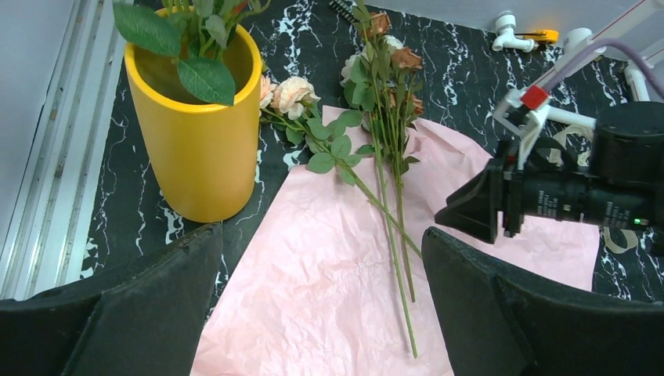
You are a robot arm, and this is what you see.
Find the true width of the green leaf at column 206, row 77. (Unit: cm)
Answer:
3.7
Say the depth of the green leaf at column 206, row 77. (Unit: cm)
Answer:
22.5
Distance between the pink paper at column 308, row 317 and the yellow vase at column 199, row 136 please
(Unit: cm)
Answer:
29.9
